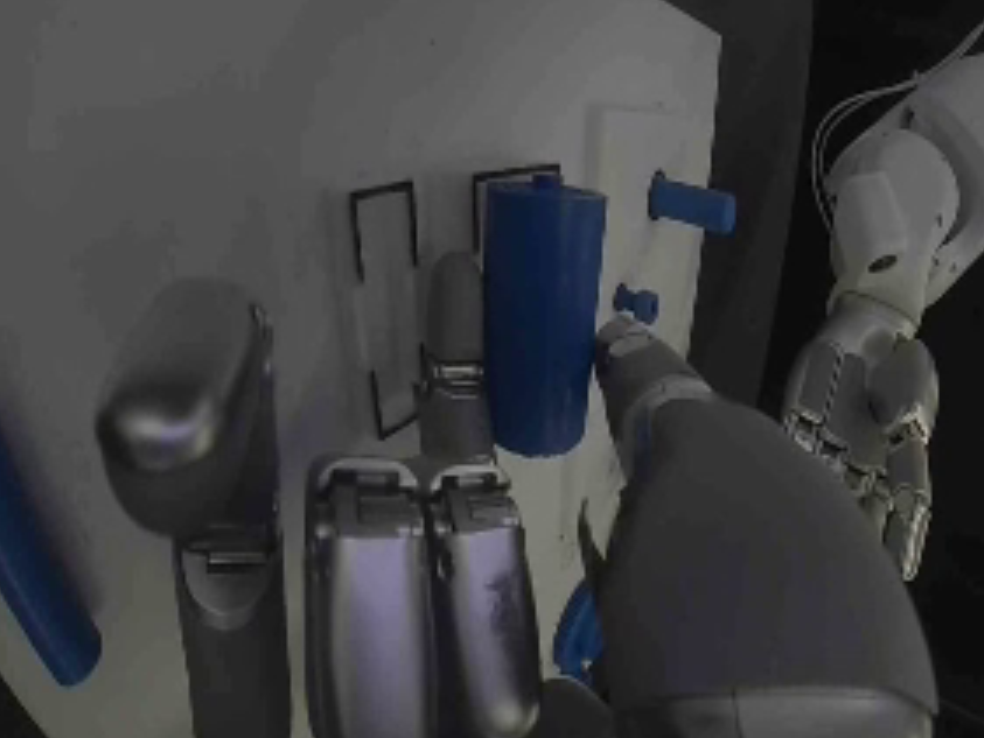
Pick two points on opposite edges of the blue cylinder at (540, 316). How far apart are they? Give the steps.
Actual span ≈ 2.9 cm
Endpoints: (483, 312), (592, 320)
Apparent span = √((592 - 483)² + (320 - 312)²) = 109 px
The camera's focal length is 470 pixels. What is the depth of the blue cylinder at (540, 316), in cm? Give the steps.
Depth = focal length × actual span / apparent span = 470 × 2.9 / 109 = 12.5 cm
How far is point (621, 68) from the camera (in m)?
0.190
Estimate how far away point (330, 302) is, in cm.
11.9
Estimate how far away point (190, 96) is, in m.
0.076
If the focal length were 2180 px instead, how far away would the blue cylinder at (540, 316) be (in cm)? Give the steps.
Depth = focal length × actual span / apparent span = 2180 × 2.9 / 109 = 58.0 cm
